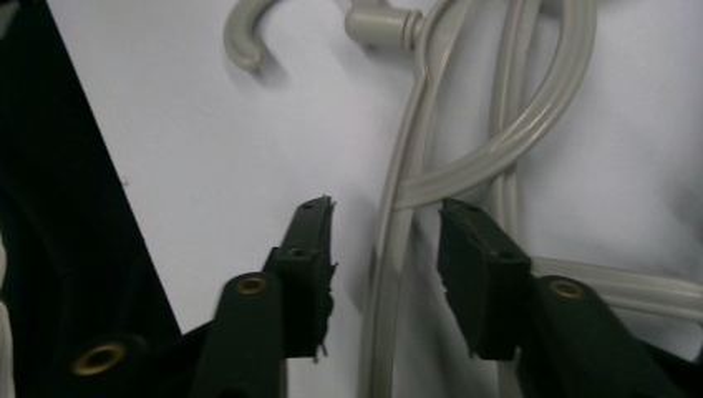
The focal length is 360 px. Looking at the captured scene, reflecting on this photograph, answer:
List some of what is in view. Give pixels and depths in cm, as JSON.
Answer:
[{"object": "hook", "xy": [244, 38], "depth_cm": 14.7}]

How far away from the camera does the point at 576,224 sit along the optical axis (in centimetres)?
11.5

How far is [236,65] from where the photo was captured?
149 mm

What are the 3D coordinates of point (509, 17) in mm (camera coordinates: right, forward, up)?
(58, 130, 66)

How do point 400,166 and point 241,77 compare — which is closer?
point 400,166

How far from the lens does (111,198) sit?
214 mm

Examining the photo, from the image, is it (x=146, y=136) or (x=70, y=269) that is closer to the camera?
(x=146, y=136)

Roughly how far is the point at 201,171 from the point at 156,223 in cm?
2.5

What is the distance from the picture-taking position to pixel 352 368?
0.112 metres

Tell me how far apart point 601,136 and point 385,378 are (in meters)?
0.106

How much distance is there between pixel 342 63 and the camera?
14.3cm

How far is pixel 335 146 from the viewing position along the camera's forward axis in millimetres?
134

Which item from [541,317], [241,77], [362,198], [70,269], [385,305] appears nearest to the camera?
[541,317]

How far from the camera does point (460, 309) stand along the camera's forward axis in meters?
0.081

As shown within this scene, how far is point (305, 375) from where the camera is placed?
11.3cm

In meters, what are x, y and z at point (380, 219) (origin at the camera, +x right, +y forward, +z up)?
(0.009, 0.111, -0.006)

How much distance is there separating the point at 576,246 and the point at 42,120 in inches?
11.67

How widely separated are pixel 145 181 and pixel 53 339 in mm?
119
